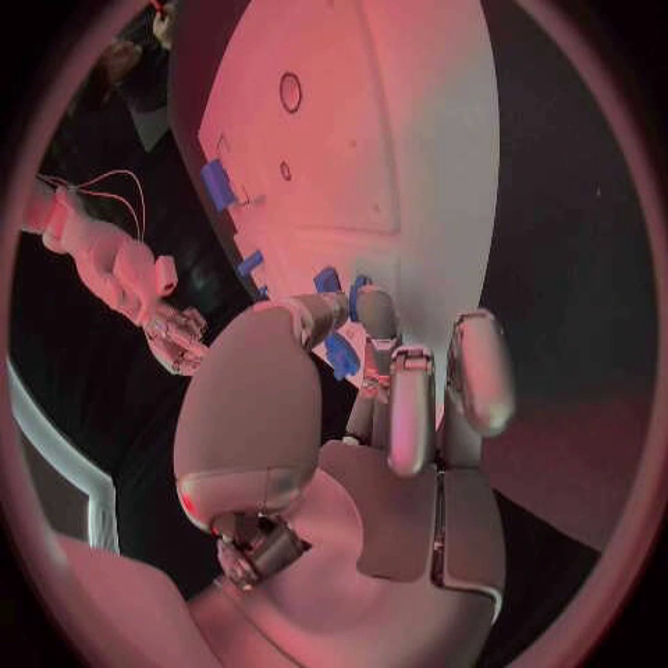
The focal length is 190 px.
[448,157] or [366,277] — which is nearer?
[448,157]

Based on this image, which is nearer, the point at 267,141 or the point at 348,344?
the point at 267,141

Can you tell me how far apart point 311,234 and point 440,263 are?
11.0 centimetres

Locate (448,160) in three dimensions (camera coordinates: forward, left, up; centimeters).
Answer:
(6.0, -4.9, 6.2)

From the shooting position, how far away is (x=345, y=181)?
0.098 meters

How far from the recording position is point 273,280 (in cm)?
27.7

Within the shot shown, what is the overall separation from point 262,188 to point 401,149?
15.4cm

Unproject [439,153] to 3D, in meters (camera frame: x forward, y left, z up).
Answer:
(0.061, -0.045, 0.065)

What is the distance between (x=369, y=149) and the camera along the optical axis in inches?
3.05

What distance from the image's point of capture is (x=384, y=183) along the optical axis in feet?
0.275

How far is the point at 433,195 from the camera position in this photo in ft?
0.245

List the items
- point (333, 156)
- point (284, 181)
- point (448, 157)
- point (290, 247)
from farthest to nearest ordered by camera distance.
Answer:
1. point (290, 247)
2. point (284, 181)
3. point (333, 156)
4. point (448, 157)

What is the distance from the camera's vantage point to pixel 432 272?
9.8 centimetres

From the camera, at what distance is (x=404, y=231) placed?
0.097 m

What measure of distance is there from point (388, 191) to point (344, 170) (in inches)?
1.15

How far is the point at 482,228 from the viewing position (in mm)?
66

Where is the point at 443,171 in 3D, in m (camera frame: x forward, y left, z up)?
(0.065, -0.048, 0.059)

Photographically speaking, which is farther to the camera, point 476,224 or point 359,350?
point 359,350

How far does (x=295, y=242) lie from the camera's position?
181 mm

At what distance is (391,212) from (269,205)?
14.5cm

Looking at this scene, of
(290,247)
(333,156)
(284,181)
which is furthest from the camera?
(290,247)

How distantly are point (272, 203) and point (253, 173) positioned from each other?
0.034 metres

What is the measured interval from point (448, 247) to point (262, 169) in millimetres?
170
